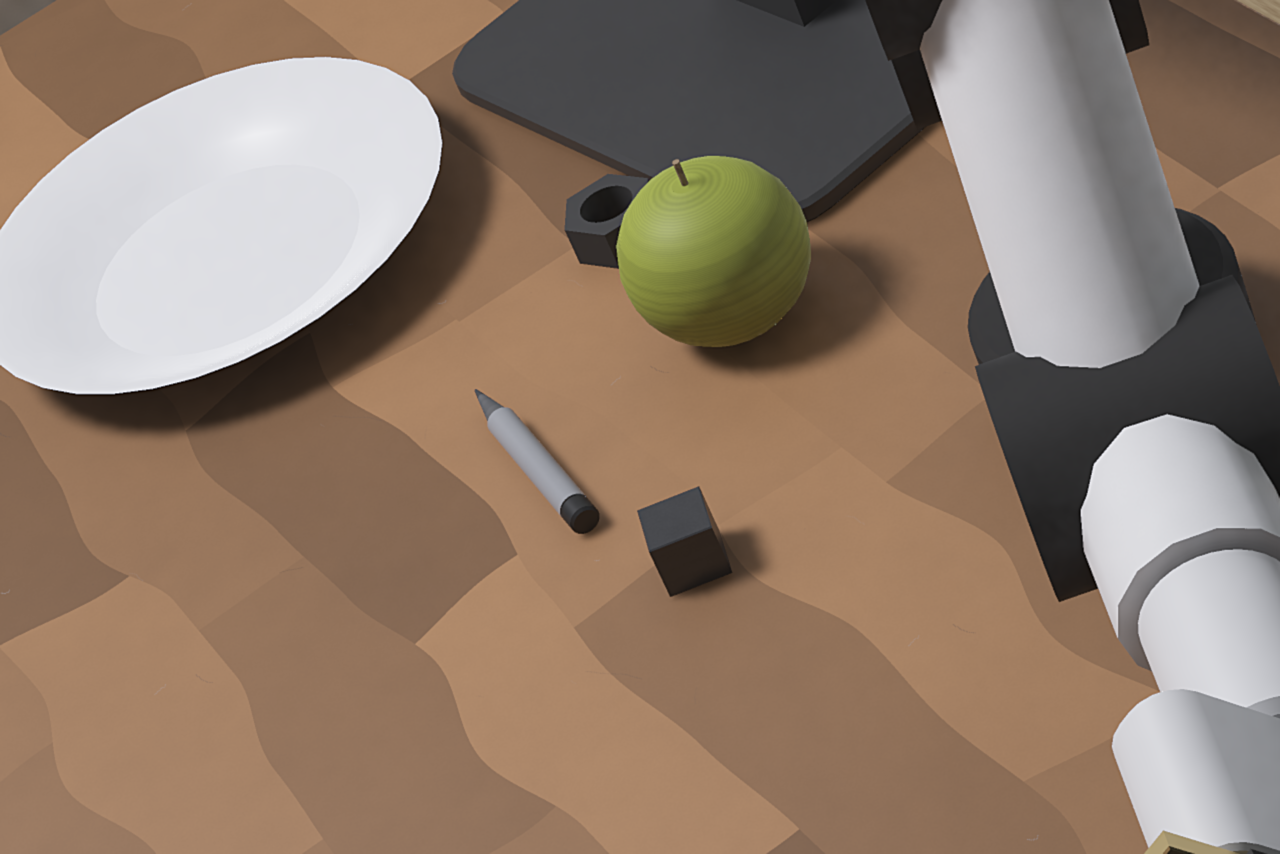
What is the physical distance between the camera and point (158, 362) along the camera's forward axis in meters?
1.37

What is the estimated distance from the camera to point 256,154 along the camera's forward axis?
1.45 m

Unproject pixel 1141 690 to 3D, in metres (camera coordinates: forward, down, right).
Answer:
(1.083, 0.079, 0.151)

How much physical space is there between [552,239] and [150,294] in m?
0.17

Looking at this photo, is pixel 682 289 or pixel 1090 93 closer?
pixel 1090 93

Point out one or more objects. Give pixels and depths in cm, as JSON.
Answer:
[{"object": "cube", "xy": [684, 541], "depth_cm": 117.1}, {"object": "marker", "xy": [539, 466], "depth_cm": 124.0}]

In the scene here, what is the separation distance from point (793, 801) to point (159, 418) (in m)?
0.36

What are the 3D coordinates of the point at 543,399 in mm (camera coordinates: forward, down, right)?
(1285, -10, -34)

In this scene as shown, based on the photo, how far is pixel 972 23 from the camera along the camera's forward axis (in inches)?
38.22

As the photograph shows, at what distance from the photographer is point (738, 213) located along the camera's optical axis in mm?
1231

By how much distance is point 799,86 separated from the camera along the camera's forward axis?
1.35m

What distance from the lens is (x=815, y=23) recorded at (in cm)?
138.2

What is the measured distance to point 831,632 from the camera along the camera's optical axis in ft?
3.76

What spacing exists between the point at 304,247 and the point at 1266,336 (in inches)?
15.86

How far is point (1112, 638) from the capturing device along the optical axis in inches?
43.43

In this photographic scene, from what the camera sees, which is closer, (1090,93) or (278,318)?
(1090,93)

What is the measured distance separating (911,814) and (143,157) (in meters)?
0.53
